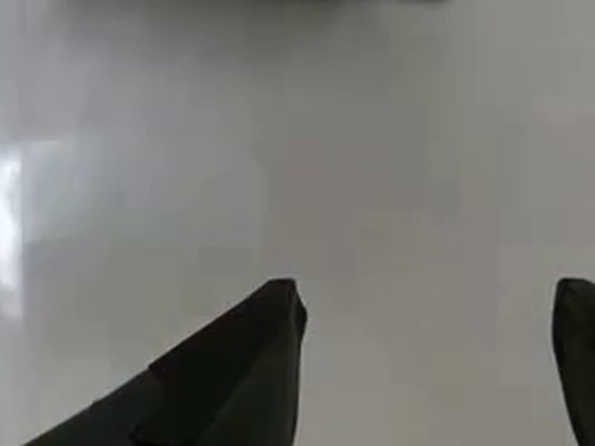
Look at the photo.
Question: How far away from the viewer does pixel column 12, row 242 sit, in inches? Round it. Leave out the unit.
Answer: 8

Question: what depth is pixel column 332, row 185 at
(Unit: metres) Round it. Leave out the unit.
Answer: 0.22

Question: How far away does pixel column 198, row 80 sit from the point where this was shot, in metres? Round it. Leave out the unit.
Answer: 0.21

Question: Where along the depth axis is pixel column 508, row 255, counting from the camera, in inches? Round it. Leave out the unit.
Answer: 9

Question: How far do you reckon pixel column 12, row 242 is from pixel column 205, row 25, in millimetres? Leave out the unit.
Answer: 82

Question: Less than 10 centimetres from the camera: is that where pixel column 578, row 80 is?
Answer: No

